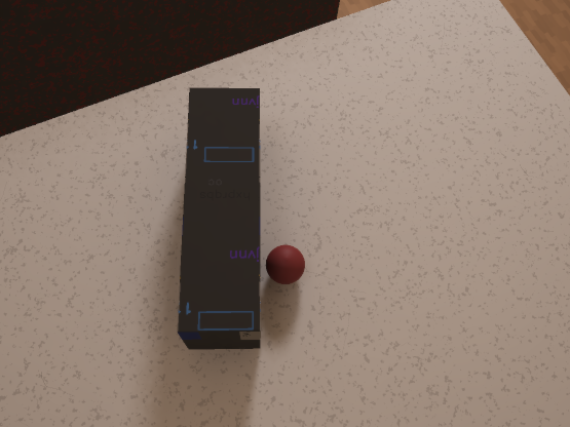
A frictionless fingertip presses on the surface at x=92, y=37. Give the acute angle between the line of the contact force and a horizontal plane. 0 degrees.
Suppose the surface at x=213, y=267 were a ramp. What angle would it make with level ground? 0 degrees.
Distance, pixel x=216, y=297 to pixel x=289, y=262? 9.3 cm.
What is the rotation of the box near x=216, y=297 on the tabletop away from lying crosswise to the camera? 89 degrees.
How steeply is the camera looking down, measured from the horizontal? 68 degrees.
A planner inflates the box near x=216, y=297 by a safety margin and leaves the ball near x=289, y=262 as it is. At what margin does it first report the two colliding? 0.5 cm.
